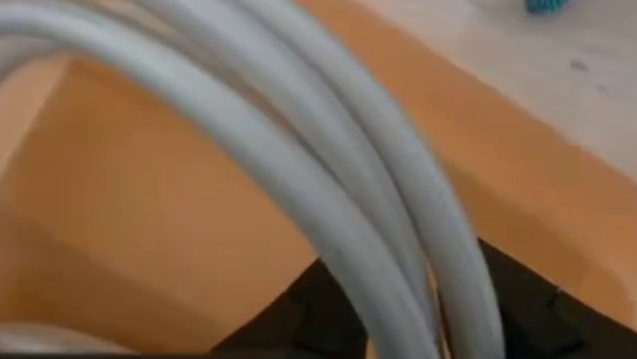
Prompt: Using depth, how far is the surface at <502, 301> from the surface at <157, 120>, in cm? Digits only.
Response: 10.1

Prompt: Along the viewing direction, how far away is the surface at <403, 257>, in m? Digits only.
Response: 0.073

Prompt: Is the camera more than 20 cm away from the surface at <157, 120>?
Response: no

